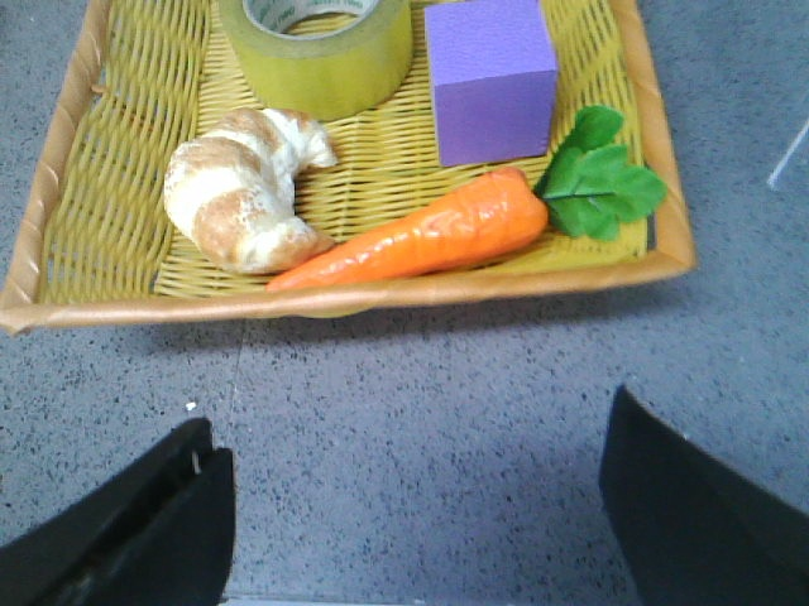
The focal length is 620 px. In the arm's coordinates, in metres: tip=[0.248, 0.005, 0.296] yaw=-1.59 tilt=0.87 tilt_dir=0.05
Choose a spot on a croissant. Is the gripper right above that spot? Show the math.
Croissant: pixel (229, 186)
Spot straight below the gripper: (449, 561)
Offset right in the image ≈ -0.094 m
Offset up in the image ≈ 0.159 m
Image right, in the arm's axes = (cos(yaw), sin(yaw)) = (cos(-1.59), sin(-1.59)) = (-0.019, -1.000)
Image up, in the arm's axes = (-sin(yaw), cos(yaw)) = (1.000, -0.019)
Move = offset right × image right + offset up × image up = -0.094 × (-0.019, -1.000) + 0.159 × (1.000, -0.019) = (0.161, 0.091) m
Goal = tip + move = (0.248, 0.005) + (0.161, 0.091) = (0.409, 0.096) m
Length of the move = √(0.161² + 0.091²) = 0.185 m
Lined up (within 0.02 m)? 0.185 ≥ 0.02, so no
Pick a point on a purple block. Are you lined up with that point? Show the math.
Purple block: pixel (489, 49)
Spot straight below the gripper: (449, 561)
Offset right in the image ≈ 0.034 m
Offset up in the image ≈ 0.226 m
Image right, in the arm's axes = (cos(yaw), sin(yaw)) = (cos(-1.59), sin(-1.59)) = (-0.019, -1.000)
Image up, in the arm's axes = (-sin(yaw), cos(yaw)) = (1.000, -0.019)
Move = offset right × image right + offset up × image up = 0.034 × (-0.019, -1.000) + 0.226 × (1.000, -0.019) = (0.225, -0.038) m
Goal = tip + move = (0.248, 0.005) + (0.225, -0.038) = (0.473, -0.033) m
Length of the move = √(0.225² + (-0.038)²) = 0.228 m
Lined up (within 0.02 m)? 0.228 ≥ 0.02, so no
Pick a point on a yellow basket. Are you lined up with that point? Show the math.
Yellow basket: pixel (153, 76)
Spot straight below the gripper: (449, 561)
Offset right in the image ≈ -0.162 m
Offset up in the image ≈ 0.266 m
Image right, in the arm's axes = (cos(yaw), sin(yaw)) = (cos(-1.59), sin(-1.59)) = (-0.019, -1.000)
Image up, in the arm's axes = (-sin(yaw), cos(yaw)) = (1.000, -0.019)
Move = offset right × image right + offset up × image up = -0.162 × (-0.019, -1.000) + 0.266 × (1.000, -0.019) = (0.269, 0.157) m
Goal = tip + move = (0.248, 0.005) + (0.269, 0.157) = (0.517, 0.162) m
Length of the move = √(0.269² + 0.157²) = 0.311 m
Lined up (within 0.02 m)? 0.311 ≥ 0.02, so no
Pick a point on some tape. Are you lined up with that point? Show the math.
Tape: pixel (335, 75)
Spot straight below the gripper: (449, 561)
Offset right in the image ≈ -0.050 m
Offset up in the image ≈ 0.245 m
Image right, in the arm's axes = (cos(yaw), sin(yaw)) = (cos(-1.59), sin(-1.59)) = (-0.019, -1.000)
Image up, in the arm's axes = (-sin(yaw), cos(yaw)) = (1.000, -0.019)
Move = offset right × image right + offset up × image up = -0.050 × (-0.019, -1.000) + 0.245 × (1.000, -0.019) = (0.246, 0.045) m
Goal = tip + move = (0.248, 0.005) + (0.246, 0.045) = (0.494, 0.050) m
Length of the move = √(0.246² + 0.045²) = 0.250 m
Lined up (within 0.02 m)? 0.250 ≥ 0.02, so no
